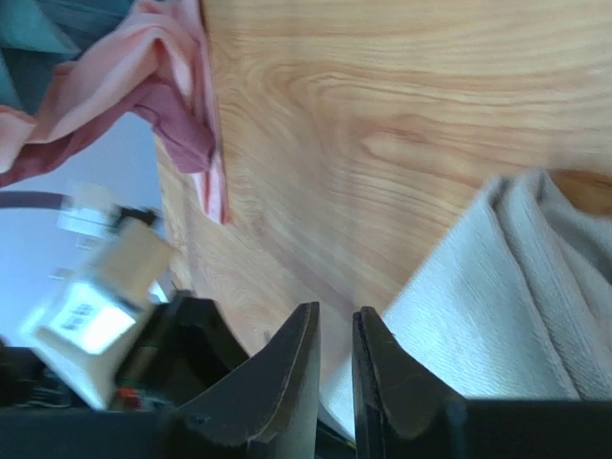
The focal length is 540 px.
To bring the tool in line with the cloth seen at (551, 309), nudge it right.
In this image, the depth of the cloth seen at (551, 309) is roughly 5 inches.
